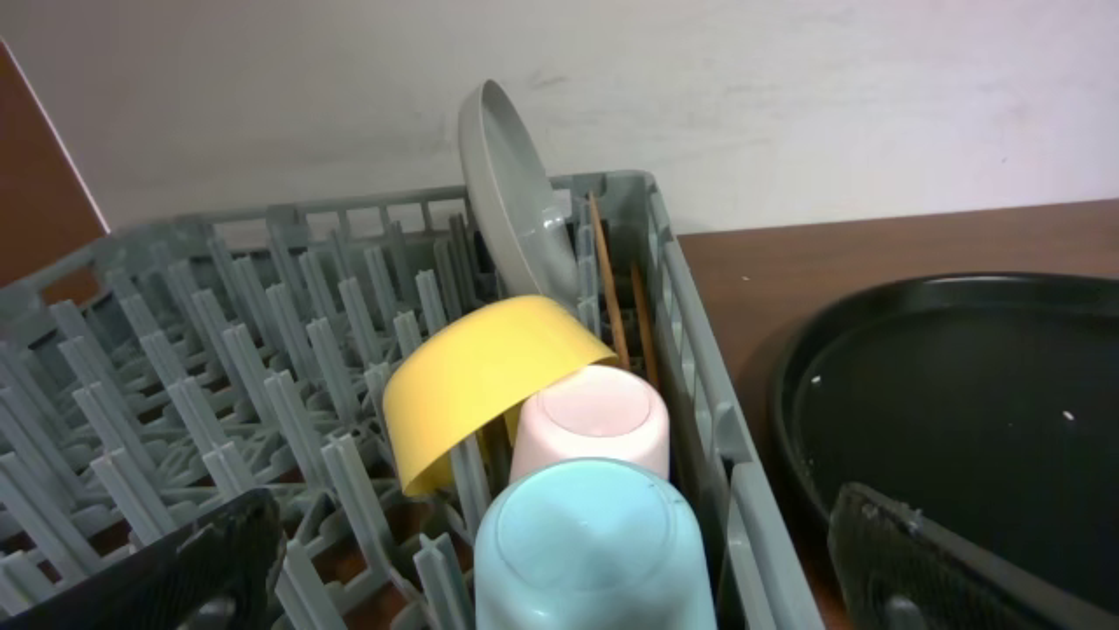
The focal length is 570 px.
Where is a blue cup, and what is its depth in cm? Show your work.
Position in the image: (586, 552)
Endpoints: (476, 544), (701, 544)
Apparent size = 701 - 476 = 225 px
Physical size ~ 5.4 cm
Distance = focal length * physical size / apparent size = 570 * 5.4 / 225 = 13.7 cm
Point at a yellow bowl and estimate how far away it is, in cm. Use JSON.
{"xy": [474, 375], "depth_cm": 22.4}
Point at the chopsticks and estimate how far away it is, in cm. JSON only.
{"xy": [609, 284], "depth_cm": 45.1}
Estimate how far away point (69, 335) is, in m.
0.424
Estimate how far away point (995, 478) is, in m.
0.290
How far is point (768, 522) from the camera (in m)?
0.169
